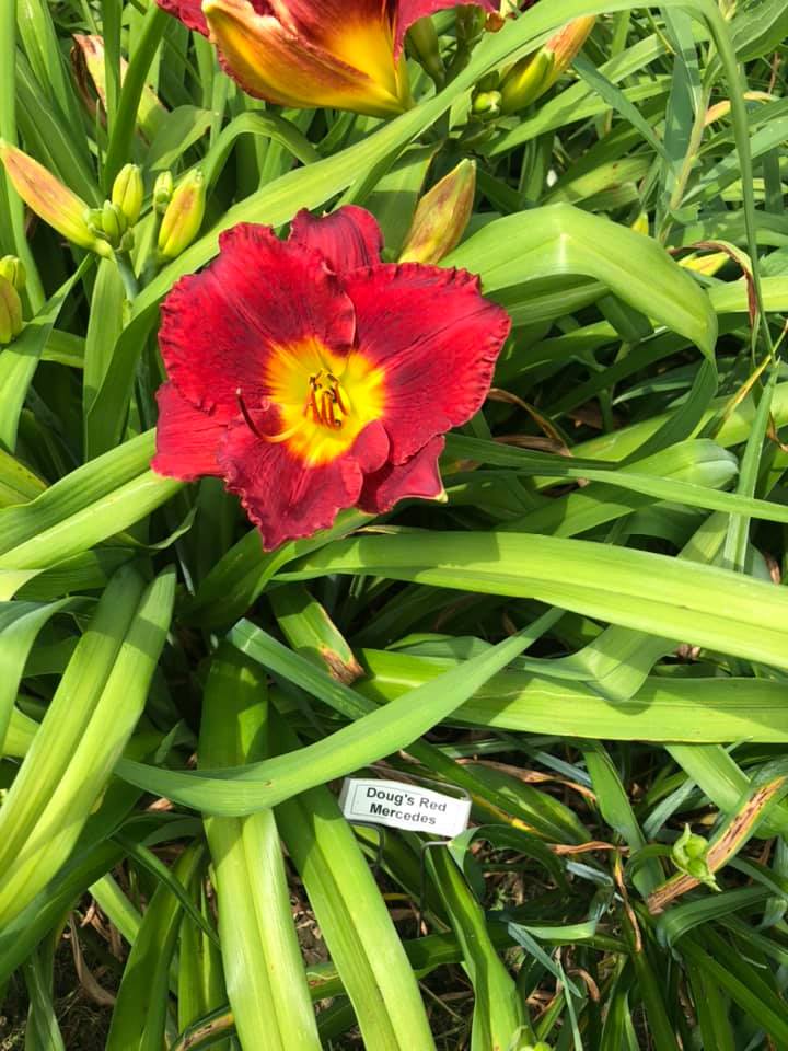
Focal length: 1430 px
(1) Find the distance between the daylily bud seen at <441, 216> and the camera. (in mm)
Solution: Around 588 mm.
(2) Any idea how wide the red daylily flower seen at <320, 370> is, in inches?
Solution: About 5.5 in across.
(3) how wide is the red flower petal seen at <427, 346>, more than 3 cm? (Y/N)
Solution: Y
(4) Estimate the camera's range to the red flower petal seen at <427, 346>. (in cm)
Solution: Around 54.8 cm.
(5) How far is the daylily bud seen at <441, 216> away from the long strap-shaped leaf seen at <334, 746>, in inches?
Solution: Roughly 8.7 in in a straight line.
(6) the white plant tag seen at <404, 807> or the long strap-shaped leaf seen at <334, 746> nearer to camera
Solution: The closer one is the long strap-shaped leaf.
